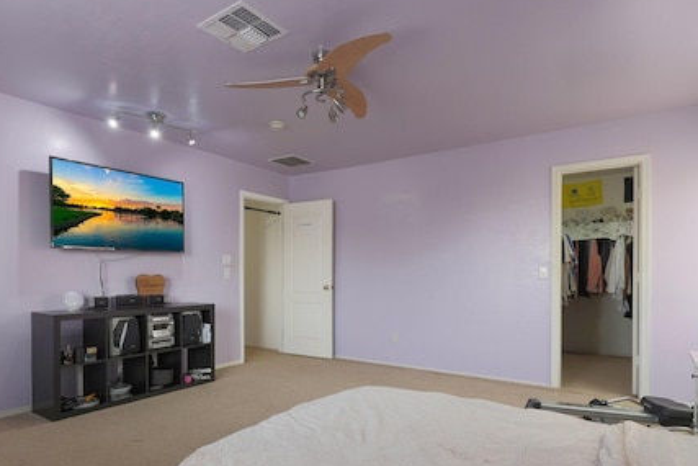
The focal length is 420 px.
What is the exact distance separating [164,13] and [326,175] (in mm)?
3535

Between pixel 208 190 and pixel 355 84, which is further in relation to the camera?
pixel 208 190

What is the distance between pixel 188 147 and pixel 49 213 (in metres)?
1.61

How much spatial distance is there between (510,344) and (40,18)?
14.7 ft

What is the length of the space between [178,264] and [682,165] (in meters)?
4.68

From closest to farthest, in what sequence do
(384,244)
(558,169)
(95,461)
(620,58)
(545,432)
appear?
(545,432) < (95,461) < (620,58) < (558,169) < (384,244)

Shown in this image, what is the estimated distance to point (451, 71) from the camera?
3.04 m

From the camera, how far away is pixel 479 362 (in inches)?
176

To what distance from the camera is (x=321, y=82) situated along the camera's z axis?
2.59 meters

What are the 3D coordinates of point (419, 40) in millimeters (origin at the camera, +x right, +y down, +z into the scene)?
(394, -1106, 2631)

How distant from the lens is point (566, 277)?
558cm

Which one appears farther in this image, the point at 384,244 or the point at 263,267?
the point at 263,267

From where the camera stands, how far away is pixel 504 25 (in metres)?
2.53

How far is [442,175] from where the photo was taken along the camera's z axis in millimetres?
4913

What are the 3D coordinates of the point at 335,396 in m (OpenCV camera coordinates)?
(-0.07, 0.78, 1.95)

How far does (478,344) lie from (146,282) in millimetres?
3417

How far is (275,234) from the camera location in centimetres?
620

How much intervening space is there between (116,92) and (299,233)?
118 inches

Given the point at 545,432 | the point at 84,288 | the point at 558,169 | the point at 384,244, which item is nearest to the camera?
the point at 545,432

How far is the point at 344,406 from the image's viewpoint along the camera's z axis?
1.81 metres

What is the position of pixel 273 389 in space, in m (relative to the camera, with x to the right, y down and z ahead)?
(-0.72, 1.50, 3.87)

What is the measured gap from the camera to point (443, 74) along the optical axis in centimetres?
308

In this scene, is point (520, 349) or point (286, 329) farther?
point (286, 329)
